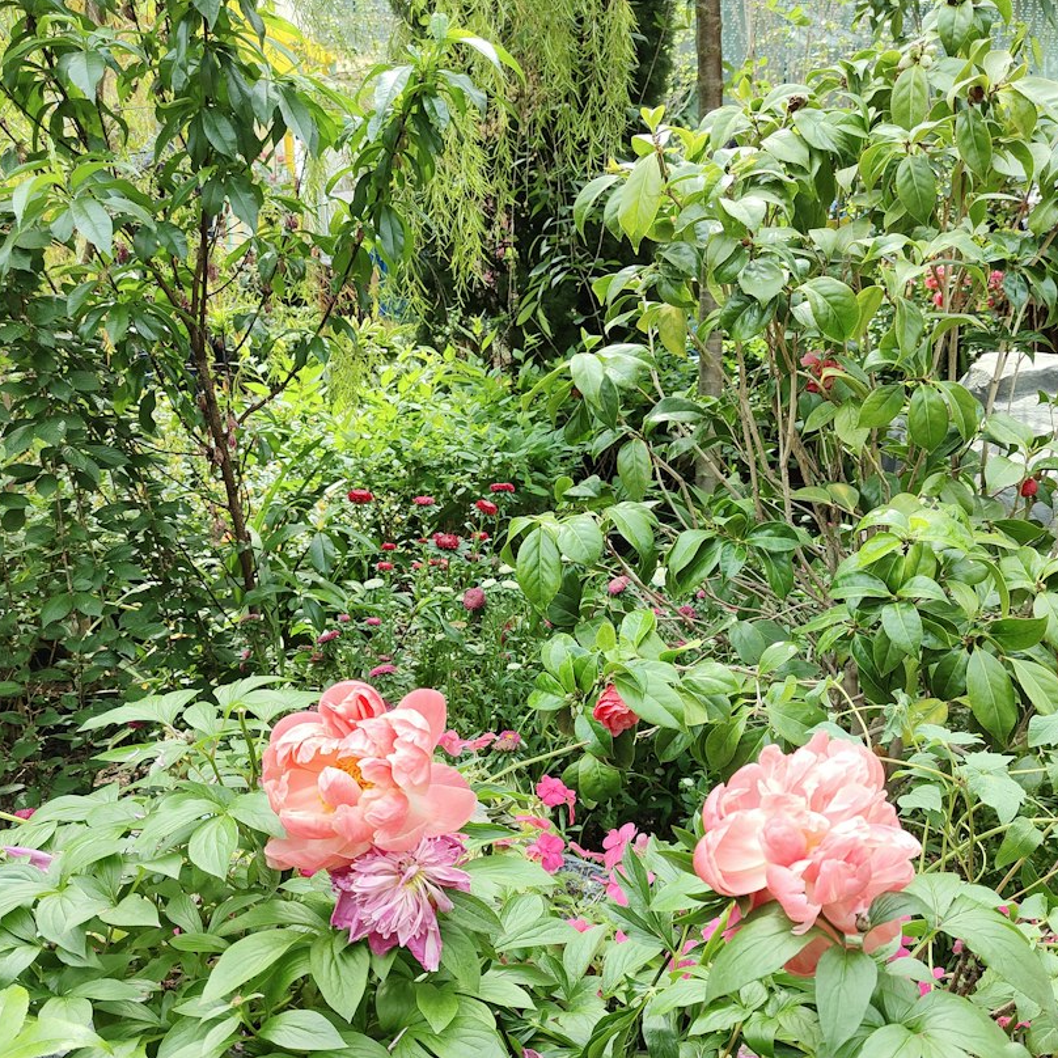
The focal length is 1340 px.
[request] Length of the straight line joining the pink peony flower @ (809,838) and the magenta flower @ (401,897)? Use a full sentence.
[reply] The pink peony flower @ (809,838) and the magenta flower @ (401,897) sit about 30.6 centimeters from each other.
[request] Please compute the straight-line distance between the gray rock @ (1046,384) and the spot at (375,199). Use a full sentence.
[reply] The real-world distance between the gray rock @ (1046,384) and the spot at (375,199) is approximately 296.3 centimeters.
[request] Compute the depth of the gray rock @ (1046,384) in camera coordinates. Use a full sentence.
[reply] The gray rock @ (1046,384) is at a depth of 432.2 centimeters.
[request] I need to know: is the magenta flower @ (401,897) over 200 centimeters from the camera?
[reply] No.
